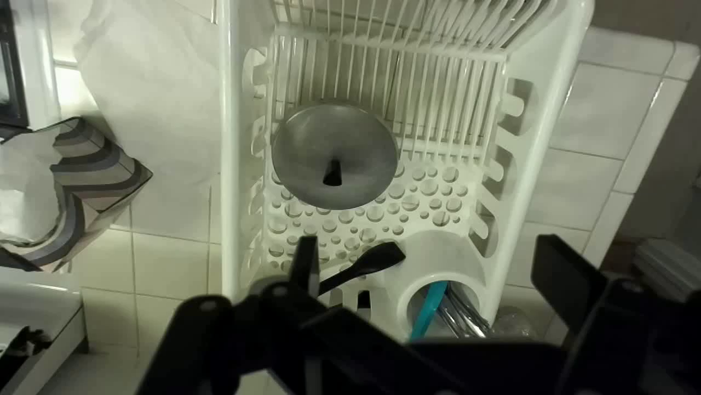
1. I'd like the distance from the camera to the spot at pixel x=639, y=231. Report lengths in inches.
I'd say 57.3 in.
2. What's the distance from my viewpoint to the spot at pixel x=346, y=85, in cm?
Around 50.3 cm.
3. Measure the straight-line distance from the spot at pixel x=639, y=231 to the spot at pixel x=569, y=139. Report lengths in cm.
approx 120.7 cm
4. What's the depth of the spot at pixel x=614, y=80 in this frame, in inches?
That's 19.7 in.
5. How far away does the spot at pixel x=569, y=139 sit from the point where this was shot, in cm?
53.0 cm.
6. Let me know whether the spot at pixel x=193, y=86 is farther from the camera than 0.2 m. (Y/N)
Y
